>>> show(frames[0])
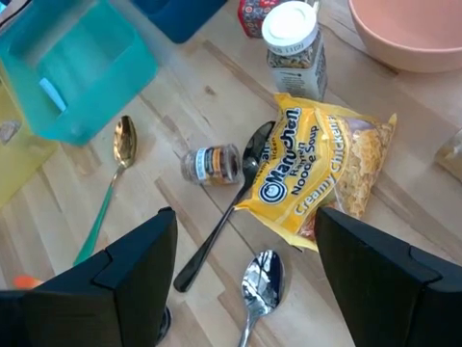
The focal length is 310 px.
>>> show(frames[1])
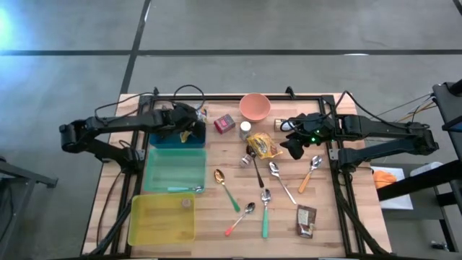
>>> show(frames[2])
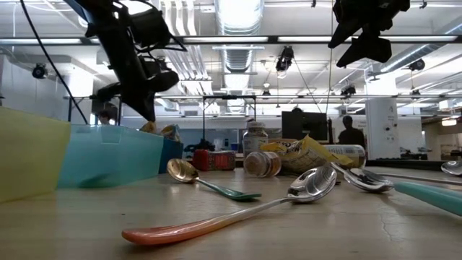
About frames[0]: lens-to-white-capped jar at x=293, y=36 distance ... 249 mm.
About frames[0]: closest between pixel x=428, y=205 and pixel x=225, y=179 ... Pixel x=428, y=205.
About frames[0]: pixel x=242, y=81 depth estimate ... 384 mm.
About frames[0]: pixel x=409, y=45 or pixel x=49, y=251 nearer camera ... Pixel x=409, y=45.
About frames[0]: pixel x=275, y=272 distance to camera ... 281 mm.
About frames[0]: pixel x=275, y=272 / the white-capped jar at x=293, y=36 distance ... 200 mm.
